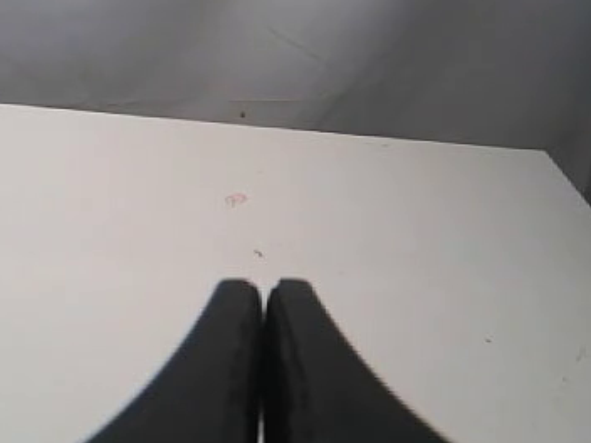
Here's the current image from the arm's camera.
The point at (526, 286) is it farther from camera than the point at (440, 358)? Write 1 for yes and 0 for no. 1
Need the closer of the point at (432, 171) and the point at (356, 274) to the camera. point at (356, 274)
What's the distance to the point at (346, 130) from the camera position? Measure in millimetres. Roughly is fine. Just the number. 1027
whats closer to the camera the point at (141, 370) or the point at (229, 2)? point at (141, 370)
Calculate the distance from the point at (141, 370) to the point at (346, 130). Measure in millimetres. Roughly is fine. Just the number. 646
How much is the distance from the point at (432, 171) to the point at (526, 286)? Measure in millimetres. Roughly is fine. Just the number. 155
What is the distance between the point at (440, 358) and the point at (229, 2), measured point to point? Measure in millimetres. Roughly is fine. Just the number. 584
